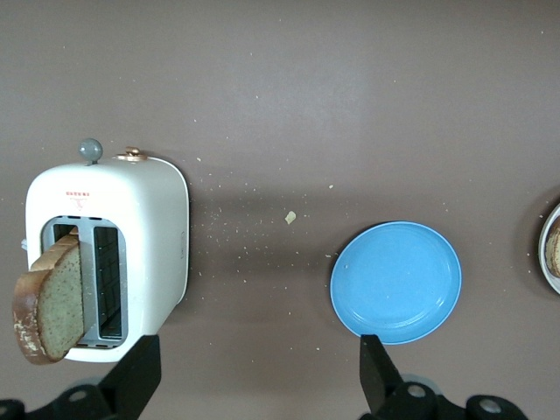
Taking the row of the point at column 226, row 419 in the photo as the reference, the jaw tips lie above it.
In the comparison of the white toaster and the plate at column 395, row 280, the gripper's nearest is the white toaster.
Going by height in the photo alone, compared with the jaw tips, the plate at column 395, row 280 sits higher.
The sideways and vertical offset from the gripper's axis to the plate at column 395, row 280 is 18 centimeters right and 7 centimeters down.
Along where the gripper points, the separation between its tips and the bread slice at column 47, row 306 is 14 centimeters.
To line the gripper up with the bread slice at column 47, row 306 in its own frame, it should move 20 centimeters left and 3 centimeters down.
